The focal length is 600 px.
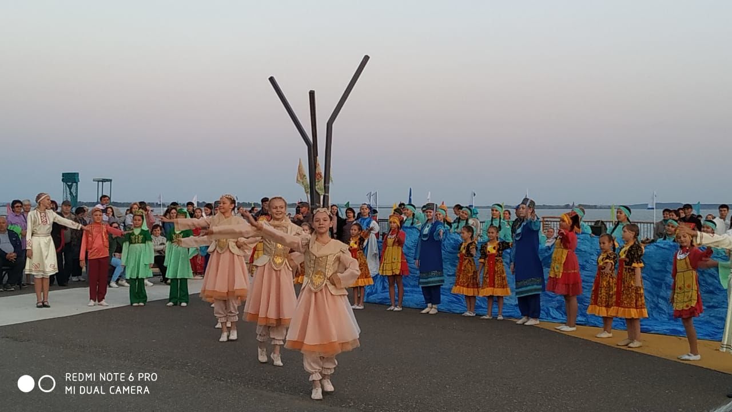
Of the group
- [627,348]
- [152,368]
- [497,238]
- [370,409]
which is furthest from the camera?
[497,238]

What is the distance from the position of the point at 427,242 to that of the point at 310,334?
5508 millimetres

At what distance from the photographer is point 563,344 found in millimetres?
7922

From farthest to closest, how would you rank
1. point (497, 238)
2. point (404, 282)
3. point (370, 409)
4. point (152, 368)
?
point (404, 282)
point (497, 238)
point (152, 368)
point (370, 409)

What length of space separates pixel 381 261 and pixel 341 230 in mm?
2606

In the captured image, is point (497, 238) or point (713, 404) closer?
point (713, 404)

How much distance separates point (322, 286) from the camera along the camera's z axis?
554 cm

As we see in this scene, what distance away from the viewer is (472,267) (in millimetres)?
10055

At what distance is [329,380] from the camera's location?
566cm

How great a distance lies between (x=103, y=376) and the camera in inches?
237

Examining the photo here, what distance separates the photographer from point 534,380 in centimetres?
615

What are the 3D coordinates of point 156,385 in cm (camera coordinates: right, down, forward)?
(-201, 172, 574)

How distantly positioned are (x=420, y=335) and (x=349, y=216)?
11.9ft

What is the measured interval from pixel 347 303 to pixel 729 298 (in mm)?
3819

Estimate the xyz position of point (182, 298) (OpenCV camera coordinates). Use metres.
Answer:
(-3.31, 1.66, 10.77)

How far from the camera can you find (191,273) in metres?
10.8

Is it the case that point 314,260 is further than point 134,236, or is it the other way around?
point 134,236

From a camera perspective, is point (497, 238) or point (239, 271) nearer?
point (239, 271)

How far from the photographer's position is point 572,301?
29.6 ft

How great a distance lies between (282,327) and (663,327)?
5781mm

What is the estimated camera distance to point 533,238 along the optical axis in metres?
9.48

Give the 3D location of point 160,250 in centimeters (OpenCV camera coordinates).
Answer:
(-487, 105, 1415)

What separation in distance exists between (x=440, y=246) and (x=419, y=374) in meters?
4.42
